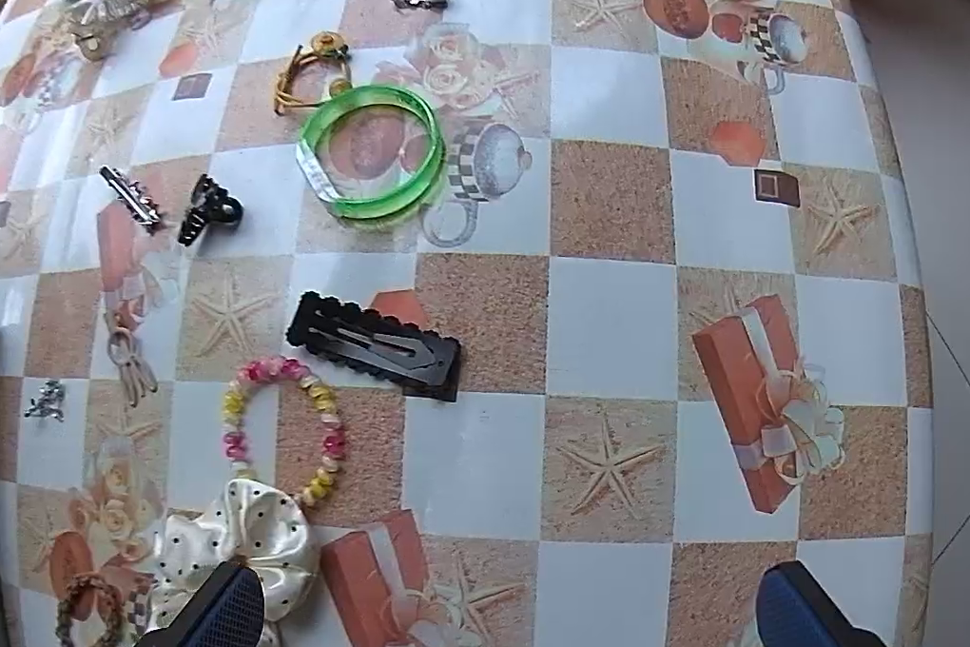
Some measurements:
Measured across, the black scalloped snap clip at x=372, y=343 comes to 28 mm.
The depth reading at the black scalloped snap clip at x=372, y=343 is 269 mm.
